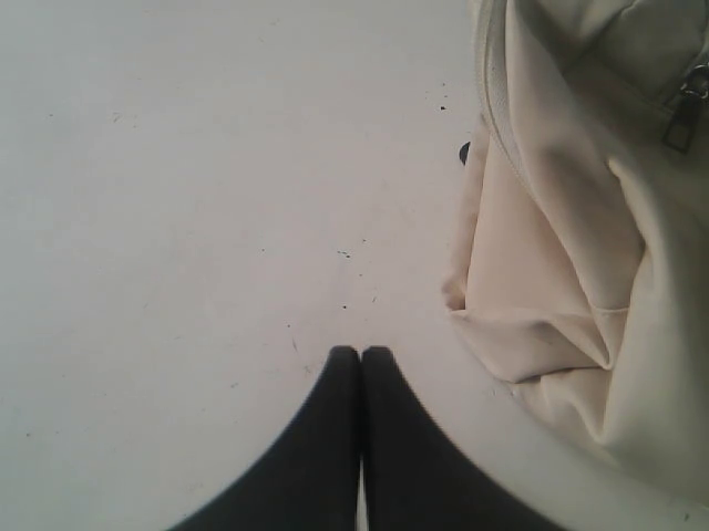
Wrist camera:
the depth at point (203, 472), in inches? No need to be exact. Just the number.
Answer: 9
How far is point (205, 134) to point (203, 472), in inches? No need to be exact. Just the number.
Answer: 11
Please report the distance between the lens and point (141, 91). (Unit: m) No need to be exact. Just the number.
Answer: 0.48
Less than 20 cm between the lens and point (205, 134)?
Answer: No
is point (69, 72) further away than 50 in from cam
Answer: No
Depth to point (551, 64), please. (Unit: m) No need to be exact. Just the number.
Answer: 0.19
